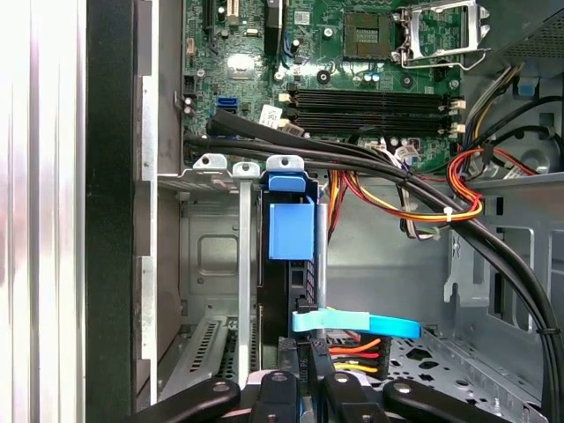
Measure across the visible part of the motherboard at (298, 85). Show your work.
True size ≈ 24.1 cm
Endpoints: (183, 85), (459, 85)
Apparent size = 459 − 183 = 276 px
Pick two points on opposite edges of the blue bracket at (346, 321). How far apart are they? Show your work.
True size ≈ 6.1 cm
Endpoints: (292, 319), (420, 326)
Apparent size = √((420 − 292)² + (326 − 319)²) = 128 px
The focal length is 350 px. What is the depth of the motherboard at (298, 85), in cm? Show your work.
Depth = focal length × true size ÷ apparent size = 350 × 24.1 ÷ 276 = 30.6 cm
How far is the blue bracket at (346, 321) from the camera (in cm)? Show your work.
Depth = focal length × true size ÷ apparent size = 350 × 6.1 ÷ 128 = 16.7 cm
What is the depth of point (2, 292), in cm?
30.4
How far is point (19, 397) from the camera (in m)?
0.308
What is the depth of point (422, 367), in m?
0.257
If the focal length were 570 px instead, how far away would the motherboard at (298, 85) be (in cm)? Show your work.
Depth = focal length × true size ÷ apparent size = 570 × 24.1 ÷ 276 = 49.8 cm
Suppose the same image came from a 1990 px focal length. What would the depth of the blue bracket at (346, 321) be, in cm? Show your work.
Depth = focal length × true size ÷ apparent size = 1990 × 6.1 ÷ 128 = 94.8 cm
